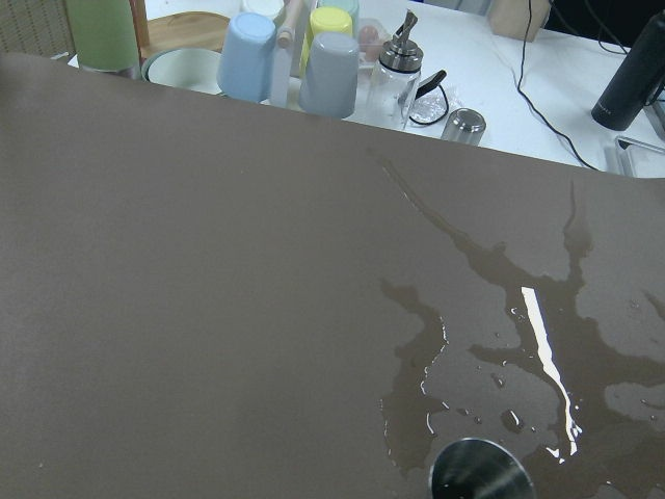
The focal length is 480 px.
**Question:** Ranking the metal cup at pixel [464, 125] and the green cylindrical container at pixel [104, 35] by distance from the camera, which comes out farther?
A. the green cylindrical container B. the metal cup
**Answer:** B

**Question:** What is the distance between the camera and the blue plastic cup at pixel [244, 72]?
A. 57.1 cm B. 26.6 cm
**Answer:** A

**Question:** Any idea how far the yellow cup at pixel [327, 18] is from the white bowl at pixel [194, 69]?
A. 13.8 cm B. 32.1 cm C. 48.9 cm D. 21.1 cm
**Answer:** D

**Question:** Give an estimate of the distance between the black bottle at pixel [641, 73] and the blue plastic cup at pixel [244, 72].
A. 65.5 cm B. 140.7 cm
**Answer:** A

